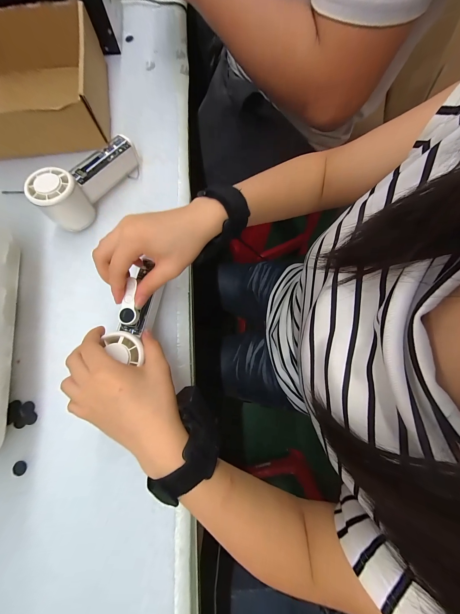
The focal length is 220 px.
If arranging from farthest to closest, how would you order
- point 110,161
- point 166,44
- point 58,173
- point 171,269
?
point 166,44 > point 110,161 > point 58,173 > point 171,269

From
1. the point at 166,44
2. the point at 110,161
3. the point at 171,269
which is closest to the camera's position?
the point at 171,269

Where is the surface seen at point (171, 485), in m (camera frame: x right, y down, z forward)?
(-0.046, 0.142, 0.175)

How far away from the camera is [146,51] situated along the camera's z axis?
15.52 inches

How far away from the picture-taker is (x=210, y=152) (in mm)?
478

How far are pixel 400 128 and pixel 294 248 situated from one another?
73.8 cm

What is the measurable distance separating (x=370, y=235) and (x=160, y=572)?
0.60 metres

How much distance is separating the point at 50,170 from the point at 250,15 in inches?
12.49

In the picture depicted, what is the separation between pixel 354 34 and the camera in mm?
227

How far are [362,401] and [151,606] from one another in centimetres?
46.8

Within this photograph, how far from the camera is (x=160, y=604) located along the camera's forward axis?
1.104 feet

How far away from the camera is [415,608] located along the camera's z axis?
0.426 feet

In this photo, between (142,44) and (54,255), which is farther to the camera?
(142,44)

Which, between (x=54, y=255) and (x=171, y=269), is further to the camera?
(x=54, y=255)

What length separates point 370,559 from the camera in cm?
15.5

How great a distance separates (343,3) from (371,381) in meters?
0.36

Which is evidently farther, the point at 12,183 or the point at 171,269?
the point at 12,183

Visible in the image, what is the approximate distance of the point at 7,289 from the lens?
0.892 feet

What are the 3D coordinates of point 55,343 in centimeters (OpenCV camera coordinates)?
(-23.1, 4.8, 29.1)

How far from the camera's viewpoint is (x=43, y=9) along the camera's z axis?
322mm

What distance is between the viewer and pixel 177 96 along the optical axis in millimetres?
373

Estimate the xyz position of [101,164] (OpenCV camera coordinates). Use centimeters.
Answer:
(-17.7, -19.6, 30.3)

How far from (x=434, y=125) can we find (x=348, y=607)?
374 millimetres
